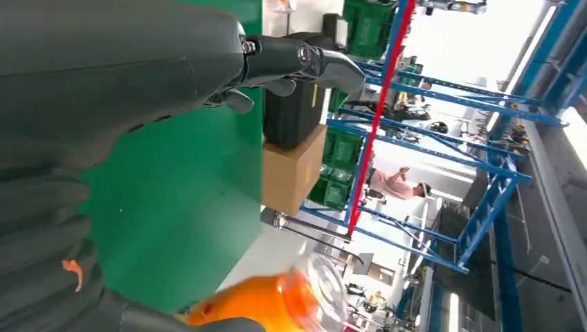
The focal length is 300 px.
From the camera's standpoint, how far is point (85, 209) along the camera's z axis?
373 millimetres

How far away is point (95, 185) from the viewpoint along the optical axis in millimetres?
375
